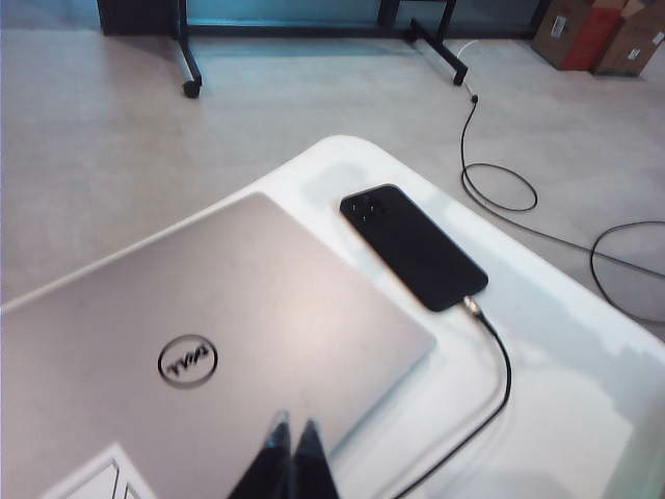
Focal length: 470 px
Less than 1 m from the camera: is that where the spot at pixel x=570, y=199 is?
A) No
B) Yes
A) No
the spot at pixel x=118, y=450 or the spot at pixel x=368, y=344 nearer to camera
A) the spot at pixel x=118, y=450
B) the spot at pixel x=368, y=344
A) the spot at pixel x=118, y=450
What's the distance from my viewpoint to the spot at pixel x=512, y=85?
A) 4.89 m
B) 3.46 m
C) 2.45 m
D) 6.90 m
C) 2.45 m
